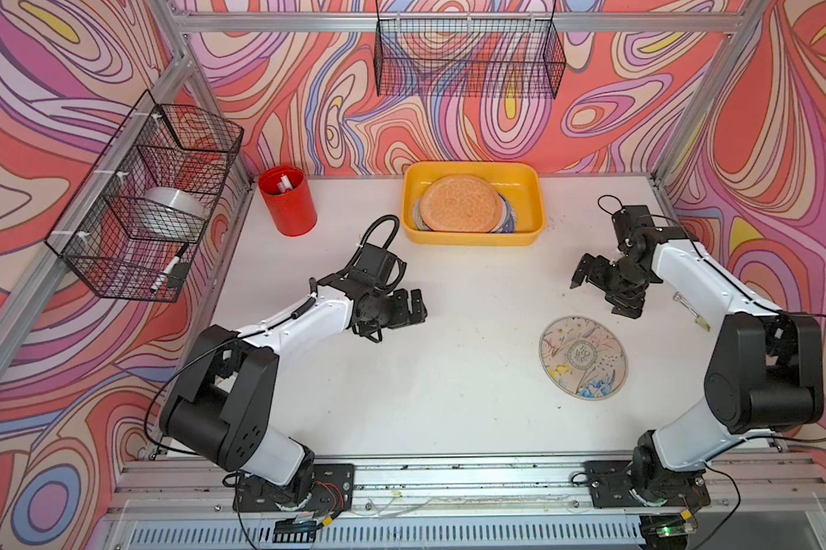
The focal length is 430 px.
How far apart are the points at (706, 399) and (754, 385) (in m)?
0.069
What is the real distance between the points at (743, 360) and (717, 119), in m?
0.773
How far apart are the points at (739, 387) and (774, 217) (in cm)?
54.2
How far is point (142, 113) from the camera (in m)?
0.807
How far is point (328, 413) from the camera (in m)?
0.835
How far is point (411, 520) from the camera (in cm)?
72.4
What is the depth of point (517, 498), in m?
0.741
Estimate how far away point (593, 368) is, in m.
0.884
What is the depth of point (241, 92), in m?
1.057
